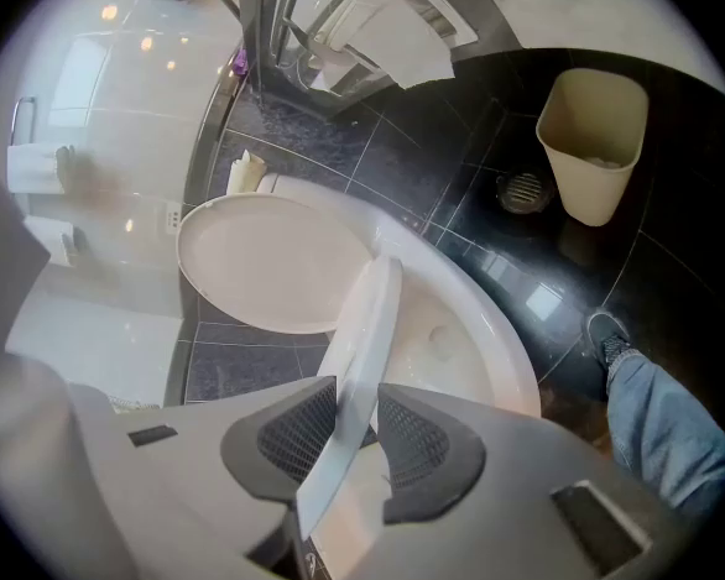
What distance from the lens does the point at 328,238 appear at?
0.393 meters

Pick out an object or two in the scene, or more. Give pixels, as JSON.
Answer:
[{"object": "bowl", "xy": [486, 338]}, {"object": "seat", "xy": [376, 312]}]

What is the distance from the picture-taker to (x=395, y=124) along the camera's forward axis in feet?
1.620

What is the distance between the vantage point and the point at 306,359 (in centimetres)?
75.4

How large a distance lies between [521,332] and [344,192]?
72.1 cm

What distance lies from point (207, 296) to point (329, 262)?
1.072 feet

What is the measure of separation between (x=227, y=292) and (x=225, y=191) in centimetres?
29.9

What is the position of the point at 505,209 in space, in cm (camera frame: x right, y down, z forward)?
(50.0, -27.8, 53.4)

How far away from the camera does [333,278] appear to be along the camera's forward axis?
0.452 metres

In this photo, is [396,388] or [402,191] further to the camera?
[402,191]

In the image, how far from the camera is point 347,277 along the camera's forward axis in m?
0.453

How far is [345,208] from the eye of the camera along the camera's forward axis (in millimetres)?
427

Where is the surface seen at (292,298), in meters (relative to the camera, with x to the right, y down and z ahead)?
(-0.179, 0.023, 0.460)

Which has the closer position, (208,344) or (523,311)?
(523,311)

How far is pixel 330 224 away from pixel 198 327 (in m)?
0.677

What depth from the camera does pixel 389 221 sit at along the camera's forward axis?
0.447 meters

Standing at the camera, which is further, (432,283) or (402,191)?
(402,191)

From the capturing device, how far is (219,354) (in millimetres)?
560
